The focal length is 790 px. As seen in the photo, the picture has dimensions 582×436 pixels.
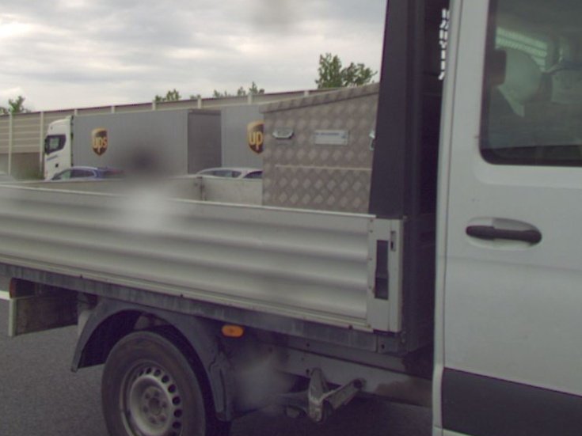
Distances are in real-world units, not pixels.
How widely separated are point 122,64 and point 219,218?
962 millimetres

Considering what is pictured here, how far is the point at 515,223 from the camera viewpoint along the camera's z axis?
8.90 ft

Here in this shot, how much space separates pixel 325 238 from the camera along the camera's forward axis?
3.07 metres

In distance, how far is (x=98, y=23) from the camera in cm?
390

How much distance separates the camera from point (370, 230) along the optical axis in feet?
9.74

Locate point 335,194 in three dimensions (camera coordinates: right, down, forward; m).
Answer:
(0.17, -0.09, 3.06)

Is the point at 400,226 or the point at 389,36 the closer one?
the point at 400,226

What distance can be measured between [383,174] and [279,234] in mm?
525

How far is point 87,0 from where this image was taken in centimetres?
402

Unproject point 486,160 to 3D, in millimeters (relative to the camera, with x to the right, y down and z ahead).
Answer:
(651, -192, 2731)

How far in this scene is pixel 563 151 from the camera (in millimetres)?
2657

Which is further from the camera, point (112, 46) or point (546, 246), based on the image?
point (112, 46)

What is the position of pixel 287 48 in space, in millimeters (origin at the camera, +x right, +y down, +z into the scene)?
(-18, -694, 3302)

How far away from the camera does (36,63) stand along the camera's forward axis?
4436 mm

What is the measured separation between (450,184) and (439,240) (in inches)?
7.5

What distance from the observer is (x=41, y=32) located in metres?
4.18

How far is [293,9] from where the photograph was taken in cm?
326

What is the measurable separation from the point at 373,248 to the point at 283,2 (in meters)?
0.99

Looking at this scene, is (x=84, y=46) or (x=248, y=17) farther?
(x=84, y=46)

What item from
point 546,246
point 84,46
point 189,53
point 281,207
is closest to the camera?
point 546,246

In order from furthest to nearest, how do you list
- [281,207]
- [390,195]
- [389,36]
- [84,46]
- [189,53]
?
[389,36], [84,46], [189,53], [281,207], [390,195]

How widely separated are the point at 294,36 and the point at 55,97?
149cm

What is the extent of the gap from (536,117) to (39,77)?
2.95m
